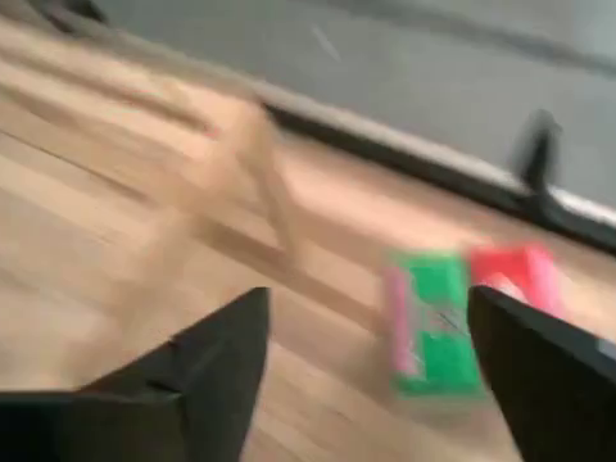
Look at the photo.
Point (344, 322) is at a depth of 0.328 metres.
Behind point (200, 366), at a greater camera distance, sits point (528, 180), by 0.266 metres.
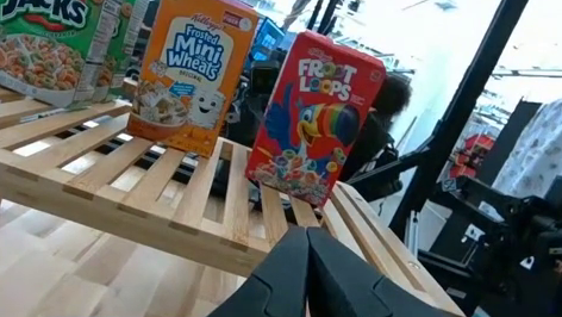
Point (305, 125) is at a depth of 0.308 metres.
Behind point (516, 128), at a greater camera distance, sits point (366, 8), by 1.648 metres.
